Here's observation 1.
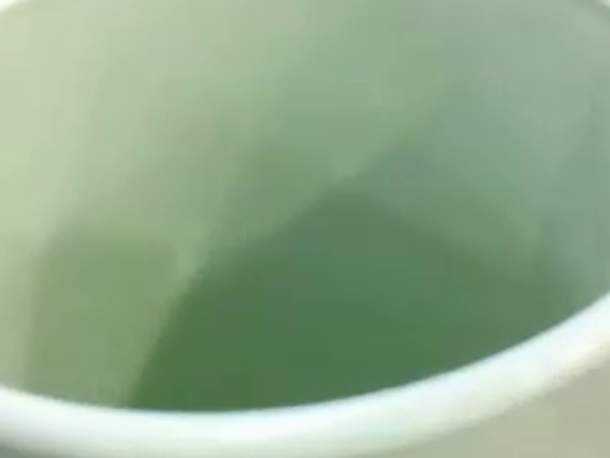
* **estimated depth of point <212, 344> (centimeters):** 13.5
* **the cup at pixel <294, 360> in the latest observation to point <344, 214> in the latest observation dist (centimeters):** 2.8
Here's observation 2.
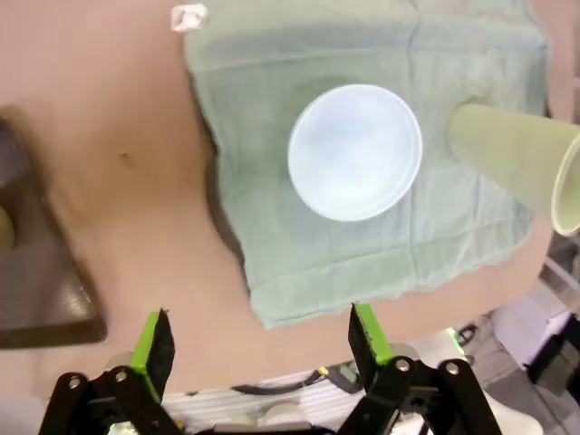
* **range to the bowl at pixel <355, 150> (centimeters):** 25.2
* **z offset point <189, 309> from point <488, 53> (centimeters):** 9.6
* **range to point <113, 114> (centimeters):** 25.5
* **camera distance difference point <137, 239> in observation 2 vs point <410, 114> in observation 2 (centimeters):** 7.3
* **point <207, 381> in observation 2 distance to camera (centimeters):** 43.6
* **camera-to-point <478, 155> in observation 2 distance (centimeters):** 27.0
